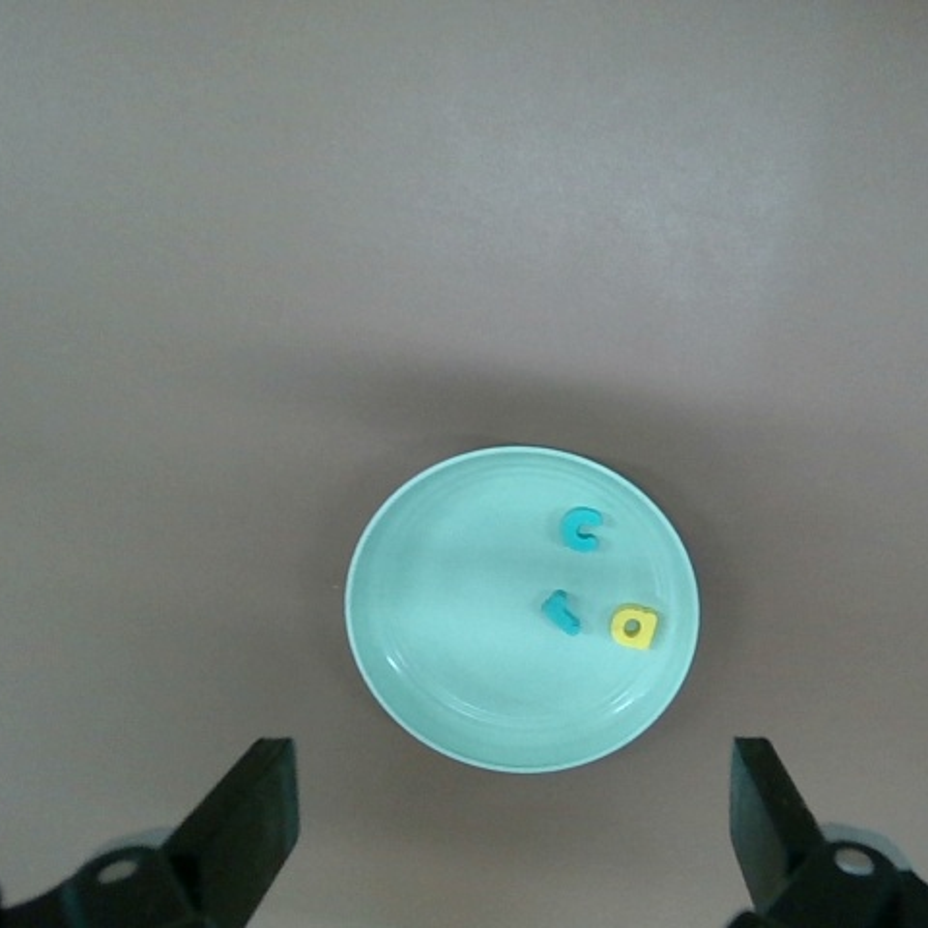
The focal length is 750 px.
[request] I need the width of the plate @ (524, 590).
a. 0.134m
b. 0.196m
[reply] b
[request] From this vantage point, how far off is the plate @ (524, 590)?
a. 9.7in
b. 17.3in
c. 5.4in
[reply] b
